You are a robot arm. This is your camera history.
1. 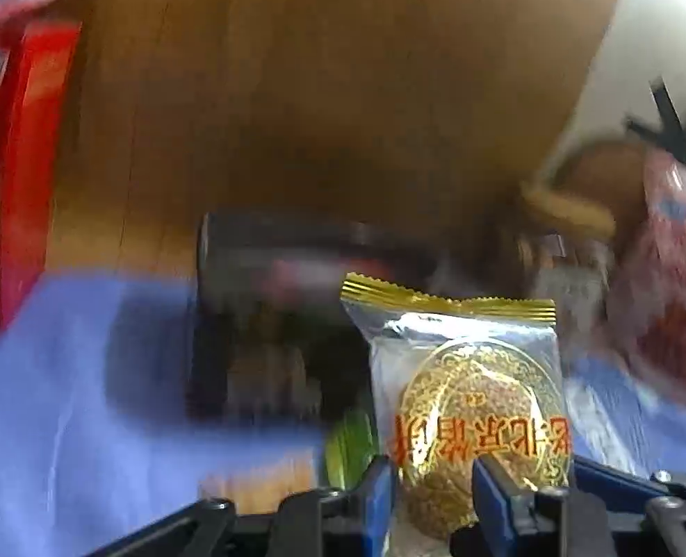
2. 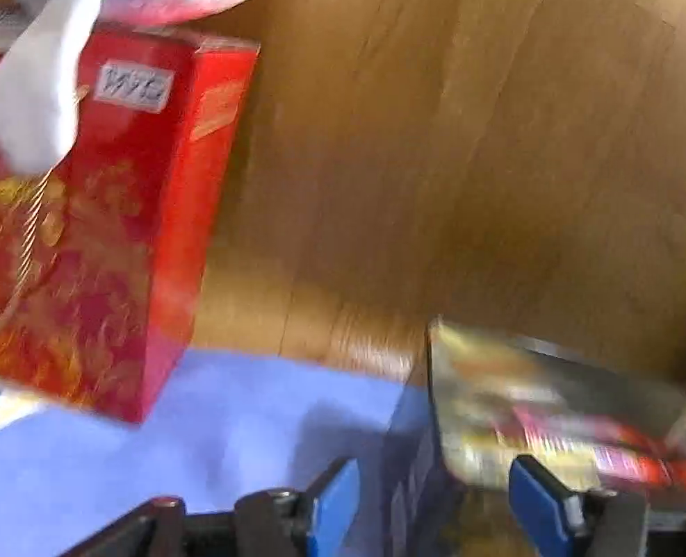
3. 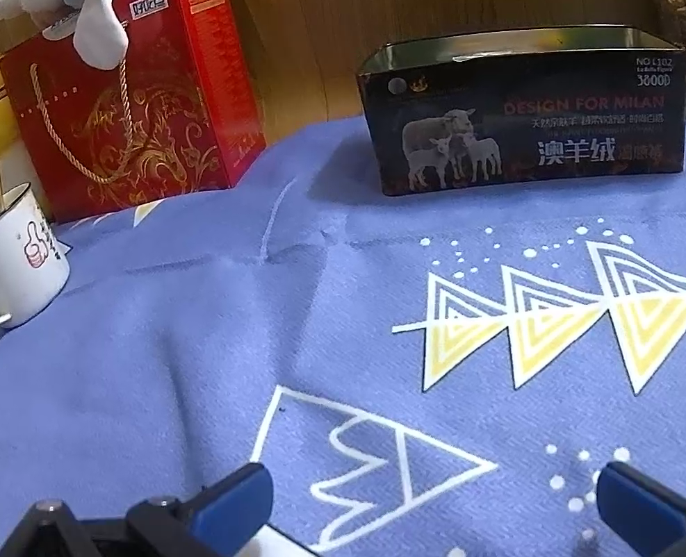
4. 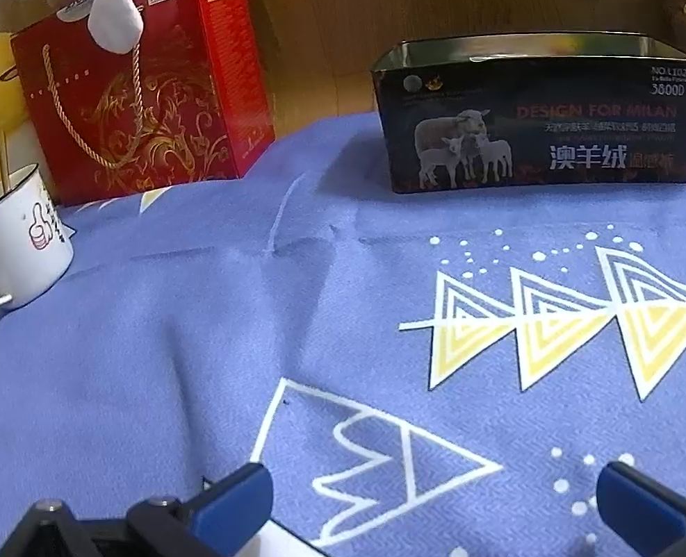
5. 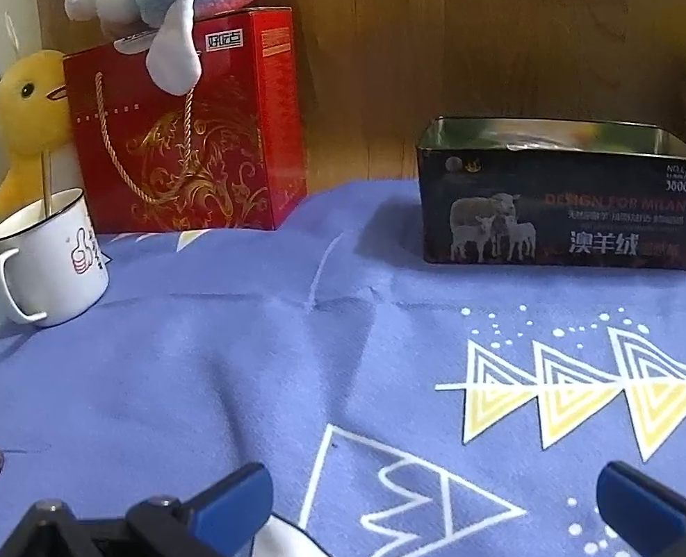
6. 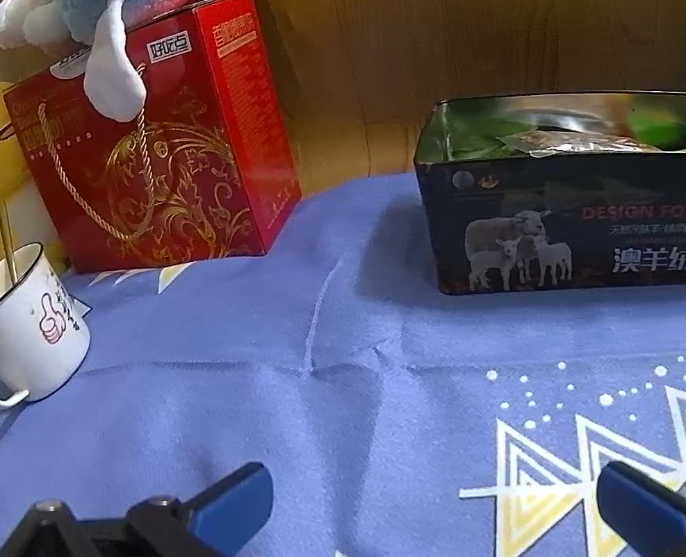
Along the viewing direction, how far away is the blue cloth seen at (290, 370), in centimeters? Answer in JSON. {"estimate_cm": 28}
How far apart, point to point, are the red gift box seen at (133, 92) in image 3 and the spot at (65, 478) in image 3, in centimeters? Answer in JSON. {"estimate_cm": 30}
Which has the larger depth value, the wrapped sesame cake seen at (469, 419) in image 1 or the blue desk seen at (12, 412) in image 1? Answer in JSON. {"estimate": "blue desk"}
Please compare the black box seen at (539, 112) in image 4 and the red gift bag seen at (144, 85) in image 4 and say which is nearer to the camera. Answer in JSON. {"estimate": "black box"}
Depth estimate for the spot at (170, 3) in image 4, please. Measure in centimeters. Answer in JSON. {"estimate_cm": 35}
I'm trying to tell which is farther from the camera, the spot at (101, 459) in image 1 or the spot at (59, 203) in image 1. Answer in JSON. {"estimate": "spot at (59, 203) in image 1"}
